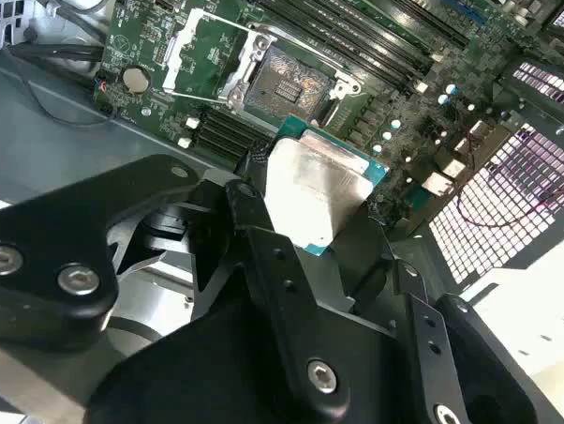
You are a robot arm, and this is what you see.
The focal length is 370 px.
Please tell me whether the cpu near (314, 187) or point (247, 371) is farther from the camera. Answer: the cpu near (314, 187)
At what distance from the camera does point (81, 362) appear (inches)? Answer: 2.3 inches
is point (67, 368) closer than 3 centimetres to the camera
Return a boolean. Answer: false
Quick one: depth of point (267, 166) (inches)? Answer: 5.5 inches
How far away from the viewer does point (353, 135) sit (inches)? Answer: 12.6 inches
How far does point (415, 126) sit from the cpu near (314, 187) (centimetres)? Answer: 20.9 centimetres
